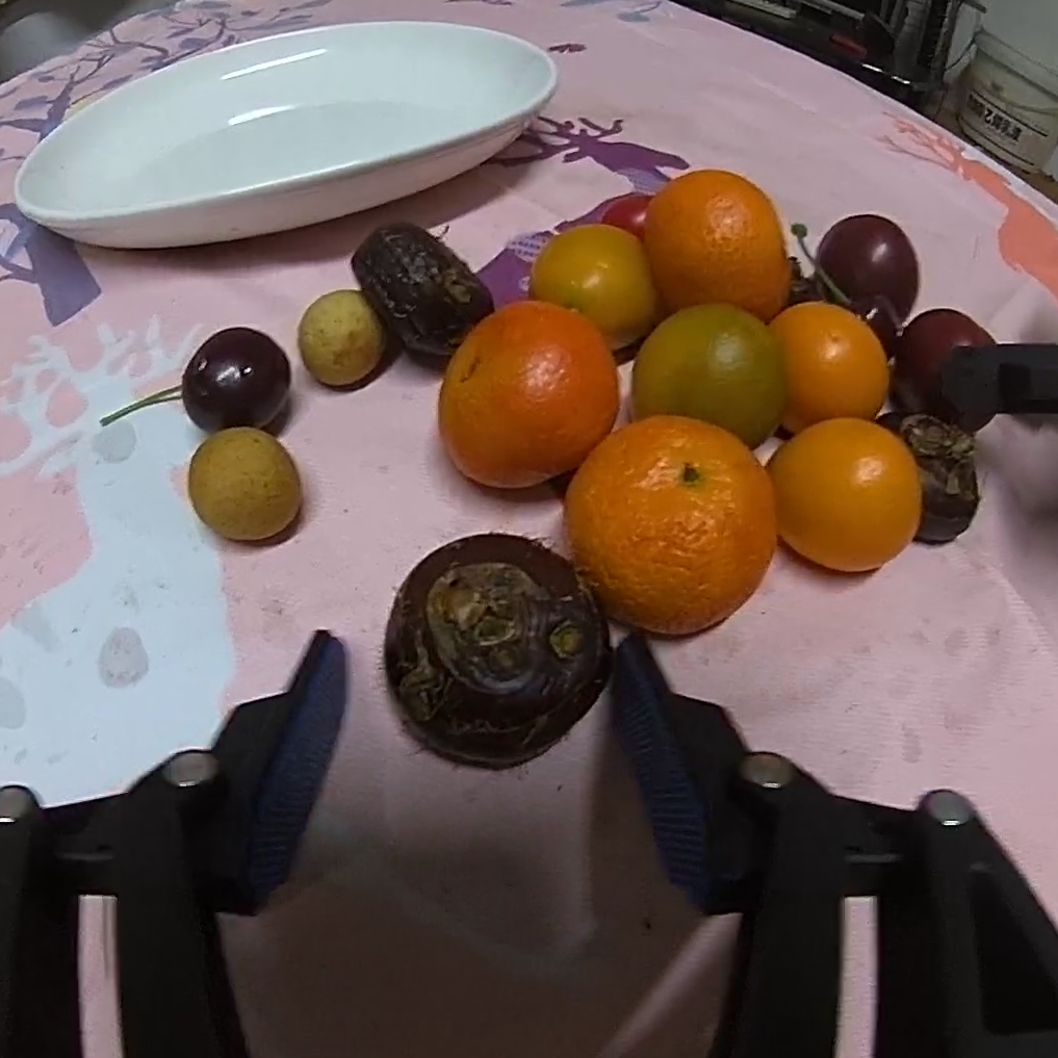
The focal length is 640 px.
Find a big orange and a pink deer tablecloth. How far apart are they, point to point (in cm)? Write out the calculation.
Big orange: at (669, 524), depth ≈ 11.2 cm
Pink deer tablecloth: at (1007, 691), depth ≈ 11.3 cm
Offset across the image ≈ 10.7 cm
Depth offset = 11.3 - 11.2 = 0.1 cm
Distance = √(offset across the image² + depth offset²) = √(10.7² + 0.1²) = 10.7 cm
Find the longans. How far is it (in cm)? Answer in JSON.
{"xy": [244, 488], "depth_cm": 13.0}
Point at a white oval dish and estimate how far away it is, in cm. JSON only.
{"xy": [289, 129], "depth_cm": 27.3}
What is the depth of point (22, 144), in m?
0.30
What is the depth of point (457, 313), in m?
0.16
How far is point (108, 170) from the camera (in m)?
0.25
